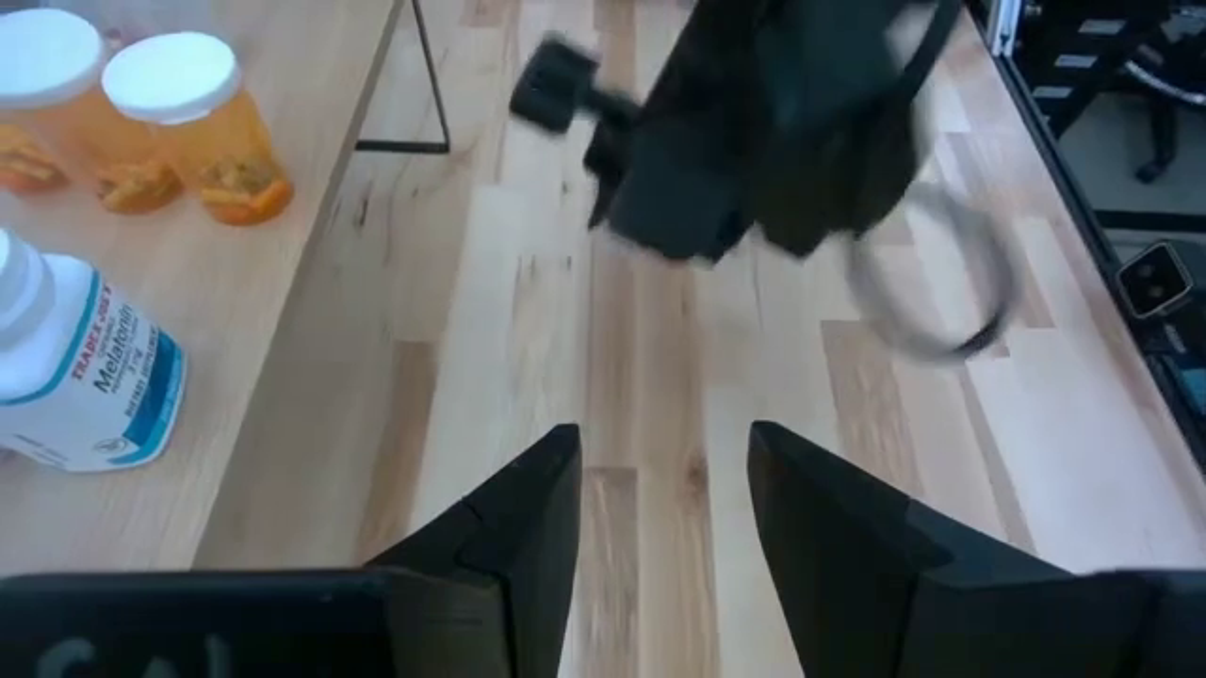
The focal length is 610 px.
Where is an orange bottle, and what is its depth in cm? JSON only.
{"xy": [174, 76], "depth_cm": 22.4}
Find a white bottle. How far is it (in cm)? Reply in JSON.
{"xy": [89, 358], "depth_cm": 18.0}
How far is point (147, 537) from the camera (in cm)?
19.9
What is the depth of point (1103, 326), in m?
0.447
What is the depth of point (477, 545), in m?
0.064
